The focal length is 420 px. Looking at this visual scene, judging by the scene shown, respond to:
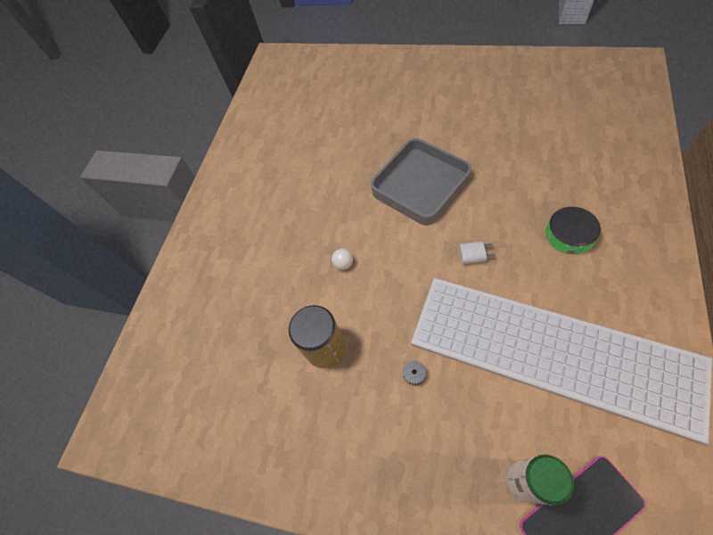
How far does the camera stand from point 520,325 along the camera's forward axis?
2.288 ft

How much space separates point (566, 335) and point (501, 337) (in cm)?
10.1

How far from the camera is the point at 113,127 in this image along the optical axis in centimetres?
223.2

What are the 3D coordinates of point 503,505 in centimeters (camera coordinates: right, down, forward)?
(20.7, 33.6, 59.5)

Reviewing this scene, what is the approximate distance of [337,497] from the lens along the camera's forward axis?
628mm

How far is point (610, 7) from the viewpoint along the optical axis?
2.143 m

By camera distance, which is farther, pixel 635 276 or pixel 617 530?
pixel 635 276

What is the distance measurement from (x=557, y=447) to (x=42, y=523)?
1604 mm

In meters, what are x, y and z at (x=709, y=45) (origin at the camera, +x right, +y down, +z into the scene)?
(1.619, -1.015, 1.930)

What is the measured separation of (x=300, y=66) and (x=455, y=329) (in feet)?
2.662

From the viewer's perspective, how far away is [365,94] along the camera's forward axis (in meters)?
1.025

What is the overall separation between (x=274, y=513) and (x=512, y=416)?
0.389 meters

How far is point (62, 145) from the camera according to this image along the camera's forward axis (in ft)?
7.274

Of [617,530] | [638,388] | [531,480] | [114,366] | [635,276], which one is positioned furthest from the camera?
[114,366]

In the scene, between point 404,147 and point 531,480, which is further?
point 404,147

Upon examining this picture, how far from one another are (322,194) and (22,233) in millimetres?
897

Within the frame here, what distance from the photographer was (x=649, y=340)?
2.163ft

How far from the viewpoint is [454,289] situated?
2.425ft

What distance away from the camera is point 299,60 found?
3.676ft

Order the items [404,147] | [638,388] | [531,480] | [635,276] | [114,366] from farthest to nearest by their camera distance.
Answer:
[404,147] → [114,366] → [635,276] → [638,388] → [531,480]

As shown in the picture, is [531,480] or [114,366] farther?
[114,366]

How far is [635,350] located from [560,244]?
0.206 metres

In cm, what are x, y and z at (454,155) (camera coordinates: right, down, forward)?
(20.1, -22.9, 86.1)
